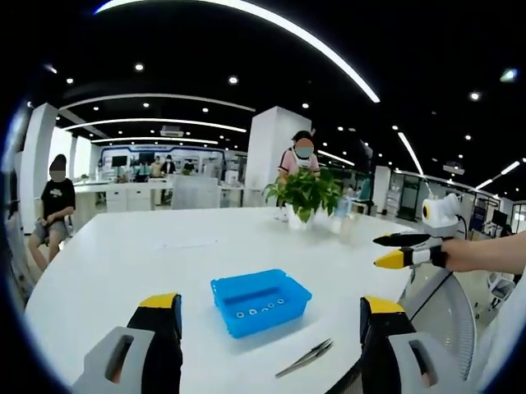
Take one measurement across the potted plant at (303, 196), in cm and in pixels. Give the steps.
Real size ≈ 22.7 cm
Edges: (291, 175), (314, 215)
Apparent size = √((314 - 291)² + (215 - 175)²) = 46 px
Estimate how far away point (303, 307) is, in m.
0.304
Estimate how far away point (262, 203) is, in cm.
313.8
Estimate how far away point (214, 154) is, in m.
4.816
